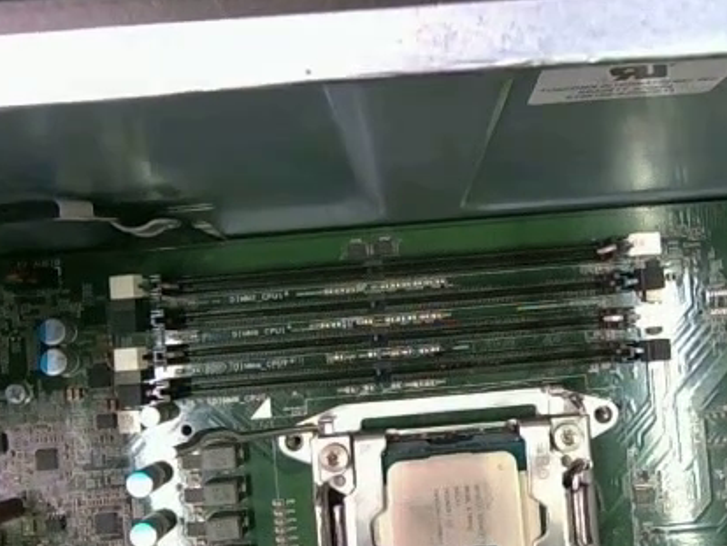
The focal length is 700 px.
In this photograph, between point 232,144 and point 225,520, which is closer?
point 232,144

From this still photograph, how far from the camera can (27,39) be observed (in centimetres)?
6.8

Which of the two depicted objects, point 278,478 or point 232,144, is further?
point 278,478

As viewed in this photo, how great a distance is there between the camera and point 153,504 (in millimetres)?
213

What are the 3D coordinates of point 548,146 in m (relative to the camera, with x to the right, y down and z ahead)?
(0.037, -0.025, 0.139)

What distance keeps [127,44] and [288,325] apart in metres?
0.150

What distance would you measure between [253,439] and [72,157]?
10.6 cm

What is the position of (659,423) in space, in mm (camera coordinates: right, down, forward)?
(91, 46, 205)

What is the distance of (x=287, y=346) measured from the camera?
21.3 centimetres

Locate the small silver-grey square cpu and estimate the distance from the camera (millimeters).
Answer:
(457,499), 199 millimeters

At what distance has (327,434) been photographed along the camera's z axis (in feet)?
0.681

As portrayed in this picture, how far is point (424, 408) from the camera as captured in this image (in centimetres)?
20.8

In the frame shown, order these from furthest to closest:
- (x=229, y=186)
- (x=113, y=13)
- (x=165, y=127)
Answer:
1. (x=229, y=186)
2. (x=165, y=127)
3. (x=113, y=13)

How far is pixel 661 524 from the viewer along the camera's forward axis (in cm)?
20.2

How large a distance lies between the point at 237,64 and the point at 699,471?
7.68 inches

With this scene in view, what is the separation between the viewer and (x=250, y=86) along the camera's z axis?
6.7cm

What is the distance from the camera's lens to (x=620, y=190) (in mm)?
185

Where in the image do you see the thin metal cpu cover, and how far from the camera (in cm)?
[446, 436], 20.4 cm

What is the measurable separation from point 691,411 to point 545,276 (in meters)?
0.062
